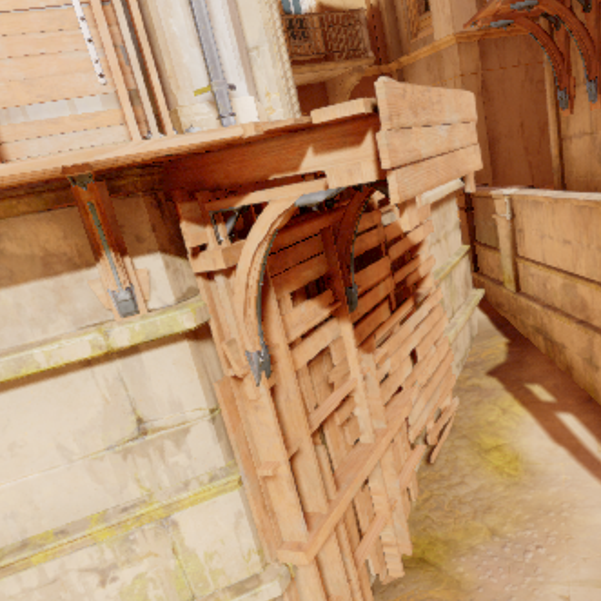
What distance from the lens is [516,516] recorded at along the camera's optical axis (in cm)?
647

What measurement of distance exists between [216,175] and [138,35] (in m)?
2.43

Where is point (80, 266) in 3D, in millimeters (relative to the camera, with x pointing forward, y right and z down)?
(3882, -1336, -185)

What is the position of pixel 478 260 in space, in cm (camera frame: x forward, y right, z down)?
(1264, 400, -84)

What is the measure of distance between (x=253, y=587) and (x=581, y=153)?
7.63 m

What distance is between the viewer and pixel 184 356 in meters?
4.13

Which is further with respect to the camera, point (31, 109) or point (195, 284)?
point (31, 109)

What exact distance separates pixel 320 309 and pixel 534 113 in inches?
531

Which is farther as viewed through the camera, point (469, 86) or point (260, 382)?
point (469, 86)

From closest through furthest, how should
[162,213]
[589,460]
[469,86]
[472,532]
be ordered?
1. [162,213]
2. [472,532]
3. [589,460]
4. [469,86]

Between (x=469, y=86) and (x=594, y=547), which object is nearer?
(x=594, y=547)

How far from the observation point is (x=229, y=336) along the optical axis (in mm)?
4153

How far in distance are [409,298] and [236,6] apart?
373 centimetres

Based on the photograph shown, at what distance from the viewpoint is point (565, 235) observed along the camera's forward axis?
8.28 meters

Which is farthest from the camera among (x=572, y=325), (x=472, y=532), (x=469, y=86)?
(x=469, y=86)

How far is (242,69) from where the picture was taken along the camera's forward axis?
232 inches

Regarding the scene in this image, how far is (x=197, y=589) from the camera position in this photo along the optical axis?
4.30m

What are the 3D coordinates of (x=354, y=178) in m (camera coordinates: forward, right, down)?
(3.23, 0.32, -0.64)

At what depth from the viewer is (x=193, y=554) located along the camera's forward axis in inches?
168

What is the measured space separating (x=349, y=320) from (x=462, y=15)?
39.3ft

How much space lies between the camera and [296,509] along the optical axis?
14.3ft

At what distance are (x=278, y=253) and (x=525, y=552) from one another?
4266 millimetres

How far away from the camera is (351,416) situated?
5738 millimetres
